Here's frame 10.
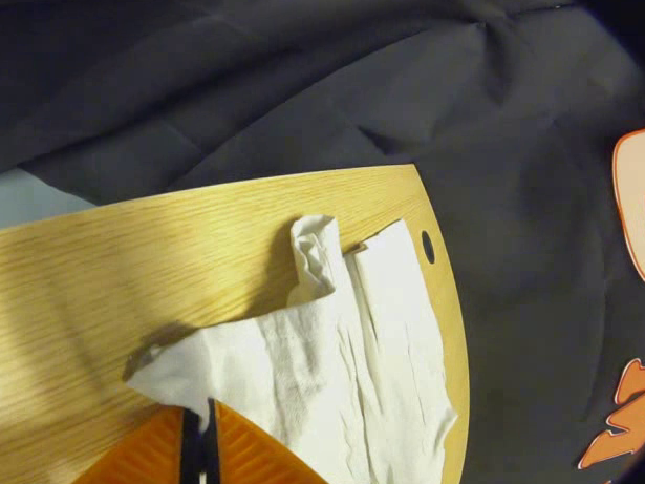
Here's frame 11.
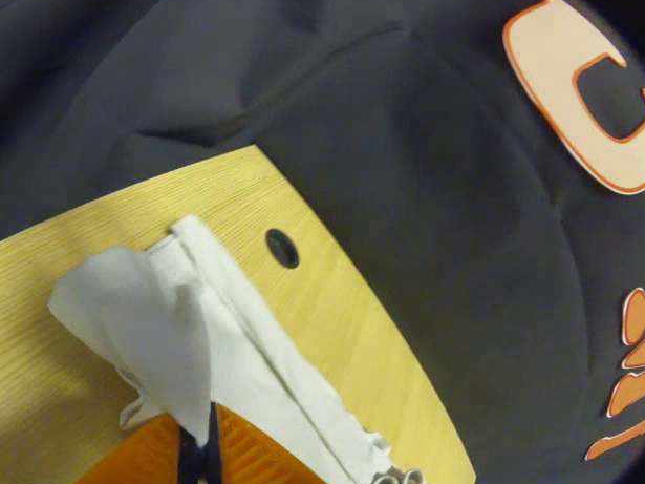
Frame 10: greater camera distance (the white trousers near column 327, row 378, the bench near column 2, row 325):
the white trousers
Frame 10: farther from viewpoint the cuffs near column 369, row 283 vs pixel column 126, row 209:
the cuffs near column 369, row 283
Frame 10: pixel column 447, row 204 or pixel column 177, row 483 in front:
pixel column 177, row 483
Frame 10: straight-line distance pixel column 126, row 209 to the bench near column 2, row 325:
0.072m
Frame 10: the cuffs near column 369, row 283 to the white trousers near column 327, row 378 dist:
0.107m
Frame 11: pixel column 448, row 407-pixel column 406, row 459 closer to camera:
pixel column 406, row 459
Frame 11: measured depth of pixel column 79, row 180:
0.360m
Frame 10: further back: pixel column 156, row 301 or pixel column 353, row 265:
pixel column 353, row 265
